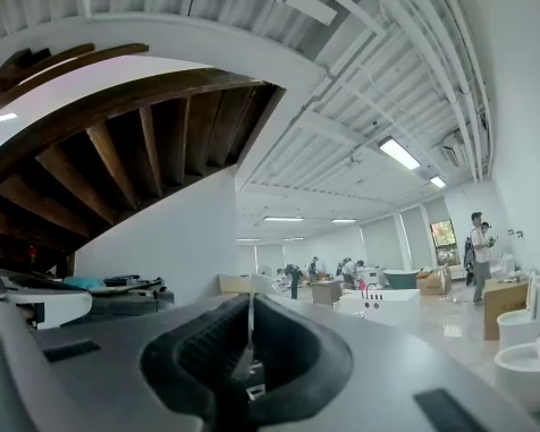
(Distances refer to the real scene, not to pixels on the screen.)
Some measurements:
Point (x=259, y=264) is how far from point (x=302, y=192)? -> ~313 cm.
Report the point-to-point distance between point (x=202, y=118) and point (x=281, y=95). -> ~63 cm.
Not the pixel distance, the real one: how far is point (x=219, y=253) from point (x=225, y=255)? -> ~7 cm.
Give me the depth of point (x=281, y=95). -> ~115 cm.
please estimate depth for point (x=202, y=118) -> ~109 cm.
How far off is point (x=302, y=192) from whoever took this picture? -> ~350 cm.
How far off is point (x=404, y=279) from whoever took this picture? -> ~408 cm.
